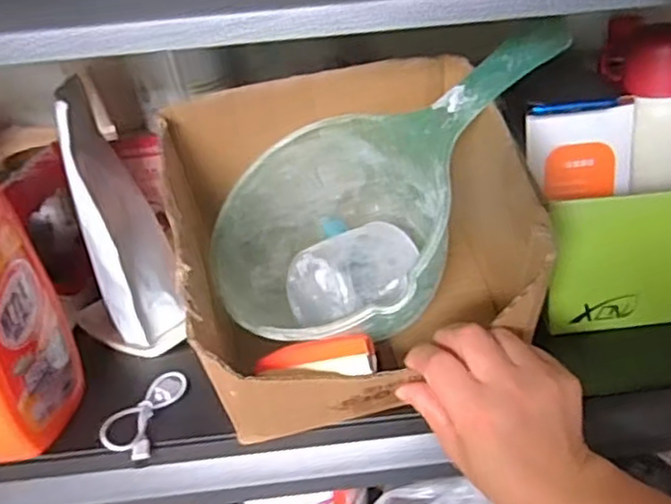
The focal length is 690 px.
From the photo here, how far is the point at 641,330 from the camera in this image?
0.490 meters

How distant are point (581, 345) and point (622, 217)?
0.103 m

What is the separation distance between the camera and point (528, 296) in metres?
0.373

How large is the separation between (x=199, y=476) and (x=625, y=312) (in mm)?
327

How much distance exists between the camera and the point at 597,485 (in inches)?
13.91

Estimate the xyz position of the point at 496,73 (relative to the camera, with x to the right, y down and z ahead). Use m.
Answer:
(0.100, -0.106, 0.420)

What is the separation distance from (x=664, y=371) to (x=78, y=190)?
44.4cm

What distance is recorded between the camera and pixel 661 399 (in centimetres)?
42.8

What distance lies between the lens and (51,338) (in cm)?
48.7

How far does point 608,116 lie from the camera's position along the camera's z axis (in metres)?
0.542

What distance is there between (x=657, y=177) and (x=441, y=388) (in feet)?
1.130

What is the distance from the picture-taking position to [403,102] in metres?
0.474

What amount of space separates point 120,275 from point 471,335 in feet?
0.942

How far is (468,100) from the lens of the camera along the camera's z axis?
1.378ft

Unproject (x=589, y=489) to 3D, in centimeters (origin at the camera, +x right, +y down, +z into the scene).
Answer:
(14.1, 13.1, 35.2)

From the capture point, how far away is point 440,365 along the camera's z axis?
0.358 m

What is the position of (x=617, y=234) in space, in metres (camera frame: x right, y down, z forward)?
(0.199, -0.012, 0.460)
